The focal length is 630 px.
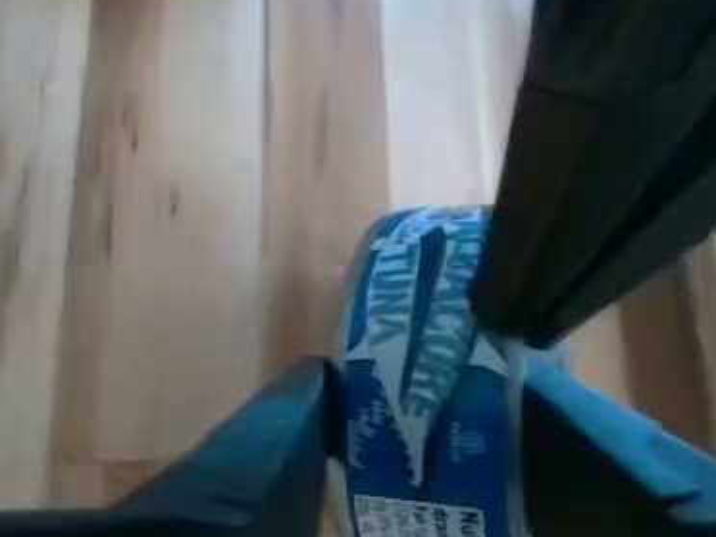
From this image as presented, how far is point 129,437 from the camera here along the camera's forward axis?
12.5 centimetres

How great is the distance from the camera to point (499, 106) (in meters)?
0.235

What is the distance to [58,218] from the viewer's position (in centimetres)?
12.6

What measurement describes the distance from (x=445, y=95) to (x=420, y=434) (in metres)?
0.149

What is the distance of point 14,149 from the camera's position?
12.3 cm

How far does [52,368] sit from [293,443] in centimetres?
6.9

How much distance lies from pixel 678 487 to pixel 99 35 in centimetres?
14.0

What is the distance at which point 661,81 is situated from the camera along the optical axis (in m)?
0.073

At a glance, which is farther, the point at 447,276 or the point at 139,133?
the point at 139,133

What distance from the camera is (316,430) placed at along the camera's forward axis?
85 millimetres

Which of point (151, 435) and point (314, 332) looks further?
point (314, 332)

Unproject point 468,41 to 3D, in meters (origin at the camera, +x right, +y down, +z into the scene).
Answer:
(0.041, -0.084, 0.232)

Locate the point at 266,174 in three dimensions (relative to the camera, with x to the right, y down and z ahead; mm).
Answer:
(-23, -24, 160)

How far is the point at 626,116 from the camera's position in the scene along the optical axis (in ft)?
0.247

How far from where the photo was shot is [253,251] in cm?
15.2

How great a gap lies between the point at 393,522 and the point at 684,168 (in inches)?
2.57

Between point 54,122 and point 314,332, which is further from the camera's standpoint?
point 314,332

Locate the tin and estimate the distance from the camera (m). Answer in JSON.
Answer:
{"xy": [422, 407], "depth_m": 0.093}
